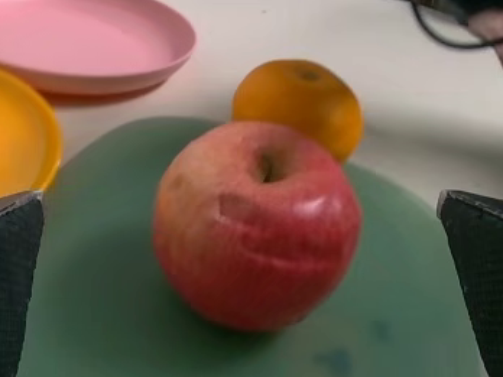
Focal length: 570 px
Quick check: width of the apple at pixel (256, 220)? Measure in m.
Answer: About 0.078 m, judging by the image.
